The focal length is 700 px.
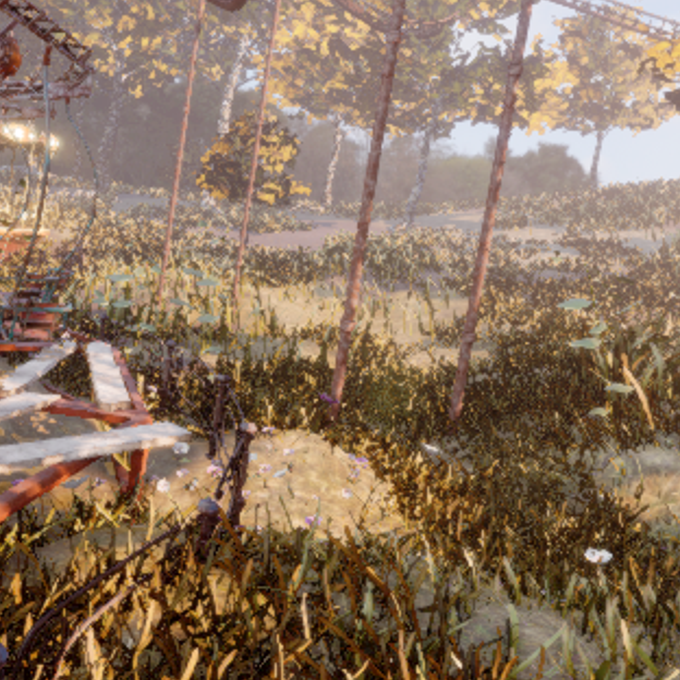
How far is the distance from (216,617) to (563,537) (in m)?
5.33

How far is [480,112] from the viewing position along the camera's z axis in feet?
157

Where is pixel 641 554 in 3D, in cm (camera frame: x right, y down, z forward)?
(297, 213, 787)

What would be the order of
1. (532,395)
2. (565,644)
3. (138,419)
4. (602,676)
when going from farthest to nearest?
(532,395) → (138,419) → (565,644) → (602,676)

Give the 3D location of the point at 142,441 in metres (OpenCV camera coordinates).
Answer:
(-1.63, 0.81, 5.59)

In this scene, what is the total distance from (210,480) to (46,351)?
2496mm

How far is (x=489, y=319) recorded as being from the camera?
1996 cm

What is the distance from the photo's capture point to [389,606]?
4308 millimetres

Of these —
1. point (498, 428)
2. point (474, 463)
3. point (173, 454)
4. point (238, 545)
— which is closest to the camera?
point (238, 545)

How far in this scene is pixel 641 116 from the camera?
182 feet

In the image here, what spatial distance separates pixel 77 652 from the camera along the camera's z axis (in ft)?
11.8

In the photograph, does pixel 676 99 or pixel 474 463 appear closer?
pixel 474 463

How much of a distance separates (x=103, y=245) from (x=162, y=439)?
26943 millimetres

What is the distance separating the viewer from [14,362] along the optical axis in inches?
434

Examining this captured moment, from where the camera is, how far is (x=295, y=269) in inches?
1072

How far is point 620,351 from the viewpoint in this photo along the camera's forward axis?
11340 millimetres

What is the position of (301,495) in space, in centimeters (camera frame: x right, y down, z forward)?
(-50, 173, 810)

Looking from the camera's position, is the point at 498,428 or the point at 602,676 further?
the point at 498,428

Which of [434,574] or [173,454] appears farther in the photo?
[173,454]

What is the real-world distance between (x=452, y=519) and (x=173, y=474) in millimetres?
3285

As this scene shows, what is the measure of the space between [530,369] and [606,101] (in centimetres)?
4956

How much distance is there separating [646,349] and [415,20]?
37.2m

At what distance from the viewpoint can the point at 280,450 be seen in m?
8.88
